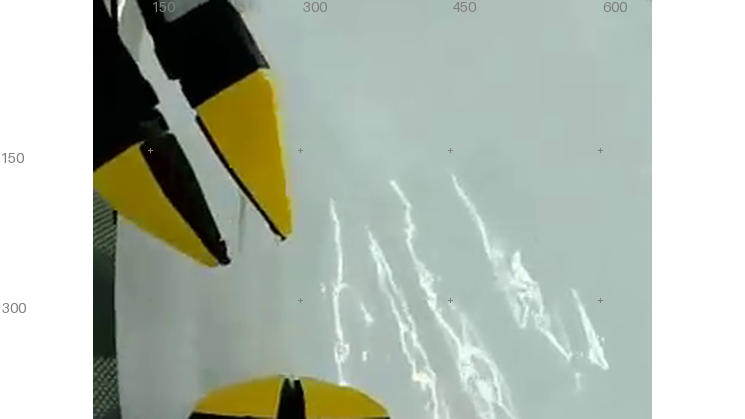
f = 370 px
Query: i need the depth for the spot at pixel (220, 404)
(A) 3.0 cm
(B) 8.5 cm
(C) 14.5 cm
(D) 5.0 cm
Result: B
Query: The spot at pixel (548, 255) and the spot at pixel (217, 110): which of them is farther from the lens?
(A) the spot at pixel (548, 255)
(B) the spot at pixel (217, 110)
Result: A
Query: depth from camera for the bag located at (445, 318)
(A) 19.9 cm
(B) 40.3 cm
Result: A
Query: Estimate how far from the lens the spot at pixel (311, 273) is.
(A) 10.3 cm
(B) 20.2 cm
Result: B
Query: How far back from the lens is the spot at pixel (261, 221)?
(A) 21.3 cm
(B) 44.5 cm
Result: A
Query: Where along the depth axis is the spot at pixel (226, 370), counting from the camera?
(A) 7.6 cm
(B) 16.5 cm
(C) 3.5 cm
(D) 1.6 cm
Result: B
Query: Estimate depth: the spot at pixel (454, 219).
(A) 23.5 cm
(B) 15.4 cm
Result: A
